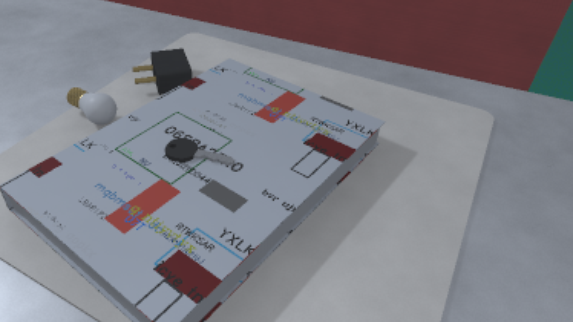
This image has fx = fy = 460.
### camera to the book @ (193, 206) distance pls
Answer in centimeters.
I'd say 23 cm.

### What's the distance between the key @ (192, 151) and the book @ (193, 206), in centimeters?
It comes to 4 cm.

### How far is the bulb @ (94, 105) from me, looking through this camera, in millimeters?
The depth is 295 mm.

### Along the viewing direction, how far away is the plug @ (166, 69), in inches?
I'd estimate 13 in.

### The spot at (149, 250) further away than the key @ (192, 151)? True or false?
False.

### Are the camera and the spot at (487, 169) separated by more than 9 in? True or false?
True.

